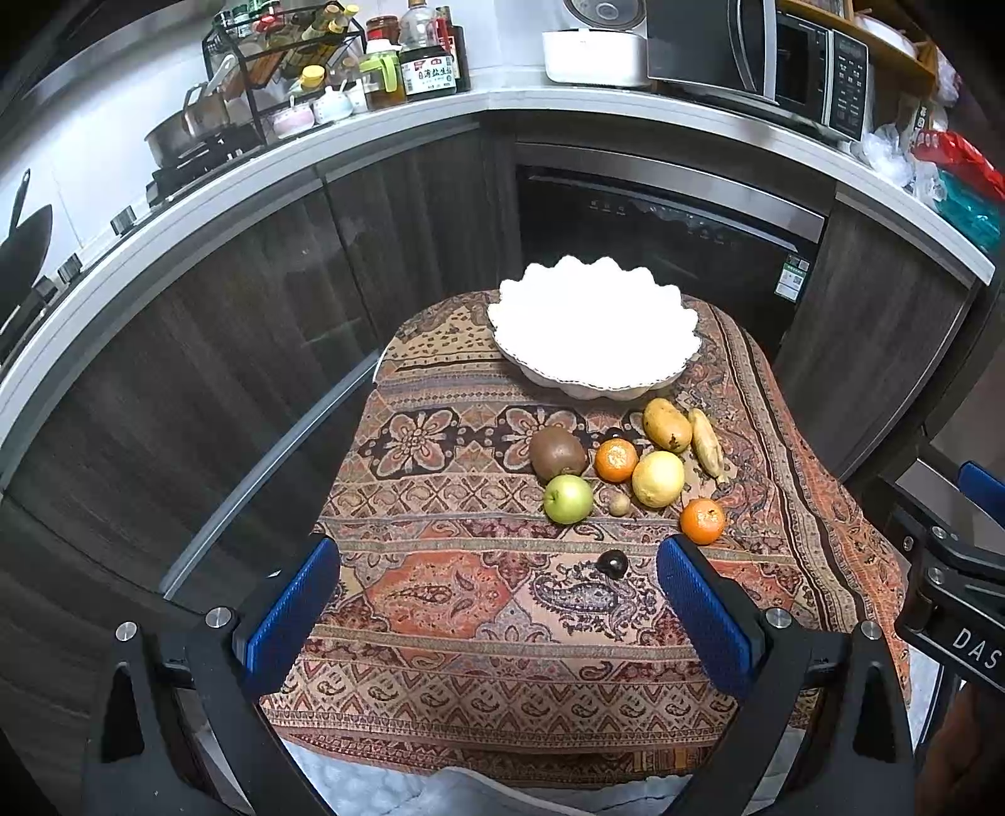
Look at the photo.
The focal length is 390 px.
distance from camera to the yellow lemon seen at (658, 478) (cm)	34.4
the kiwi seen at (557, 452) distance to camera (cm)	37.8
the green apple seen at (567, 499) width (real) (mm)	49
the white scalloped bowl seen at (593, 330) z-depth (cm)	54.4
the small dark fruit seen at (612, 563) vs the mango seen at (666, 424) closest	small dark fruit
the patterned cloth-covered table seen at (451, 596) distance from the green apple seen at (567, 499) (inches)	5.6
